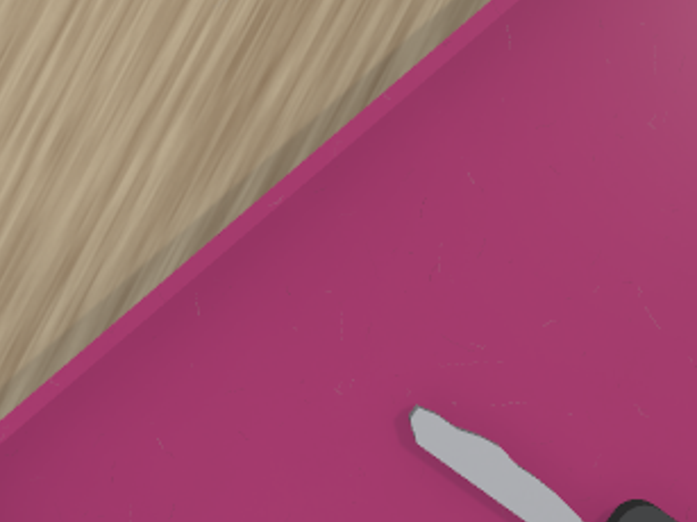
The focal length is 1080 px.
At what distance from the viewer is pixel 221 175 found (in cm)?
16.2

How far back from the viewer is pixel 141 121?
6.33 inches

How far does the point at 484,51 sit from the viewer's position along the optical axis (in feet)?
0.53

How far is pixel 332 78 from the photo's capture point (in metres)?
0.16

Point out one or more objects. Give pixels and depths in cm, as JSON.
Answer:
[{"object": "tray", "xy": [568, 298], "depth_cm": 16.4}]

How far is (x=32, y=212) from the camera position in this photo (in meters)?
0.16

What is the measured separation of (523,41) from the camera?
162mm

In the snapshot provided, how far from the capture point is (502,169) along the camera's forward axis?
162 millimetres

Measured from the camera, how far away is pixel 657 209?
0.17m
